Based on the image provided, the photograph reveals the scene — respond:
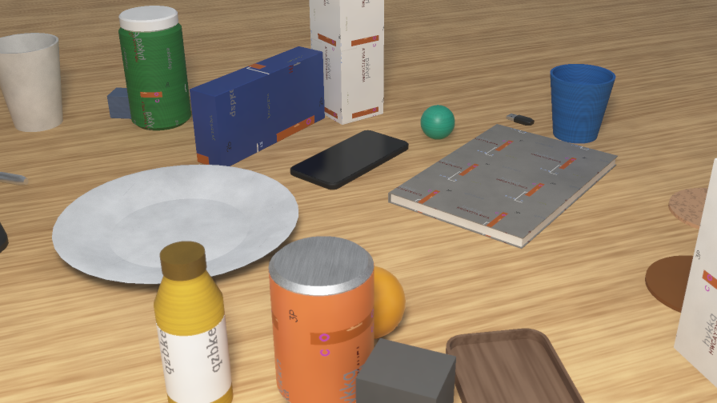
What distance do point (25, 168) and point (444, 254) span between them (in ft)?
1.680

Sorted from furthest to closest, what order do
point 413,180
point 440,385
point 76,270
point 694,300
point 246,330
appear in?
point 413,180 > point 76,270 > point 246,330 > point 694,300 > point 440,385

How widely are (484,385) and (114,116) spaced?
683 millimetres

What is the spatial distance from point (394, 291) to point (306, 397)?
11.5cm

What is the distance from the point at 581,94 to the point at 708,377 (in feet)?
1.428

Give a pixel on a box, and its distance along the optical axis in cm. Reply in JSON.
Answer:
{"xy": [258, 105], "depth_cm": 97.5}

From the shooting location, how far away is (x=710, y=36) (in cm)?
139.9

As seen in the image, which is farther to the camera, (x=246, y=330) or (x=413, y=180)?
(x=413, y=180)

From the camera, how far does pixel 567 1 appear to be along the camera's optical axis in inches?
63.14

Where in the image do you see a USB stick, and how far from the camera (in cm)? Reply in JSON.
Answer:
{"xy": [520, 119], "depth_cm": 106.6}

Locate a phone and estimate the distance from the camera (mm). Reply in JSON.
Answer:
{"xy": [349, 159], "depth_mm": 960}

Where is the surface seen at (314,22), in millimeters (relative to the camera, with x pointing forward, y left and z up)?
(1056, 56, 229)

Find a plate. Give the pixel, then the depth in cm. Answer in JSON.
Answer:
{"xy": [172, 212], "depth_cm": 86.0}

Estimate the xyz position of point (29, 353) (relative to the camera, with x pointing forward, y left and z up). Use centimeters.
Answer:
(66.2, 26.4, -12.2)

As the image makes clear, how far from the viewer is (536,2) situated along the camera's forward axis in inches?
63.00

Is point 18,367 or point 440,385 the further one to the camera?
point 18,367

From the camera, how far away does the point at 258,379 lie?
2.075 ft

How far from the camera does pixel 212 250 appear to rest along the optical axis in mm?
792

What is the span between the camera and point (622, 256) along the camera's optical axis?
0.785 meters

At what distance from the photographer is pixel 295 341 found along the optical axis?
1.871 feet

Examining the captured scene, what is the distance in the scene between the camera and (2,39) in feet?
3.461
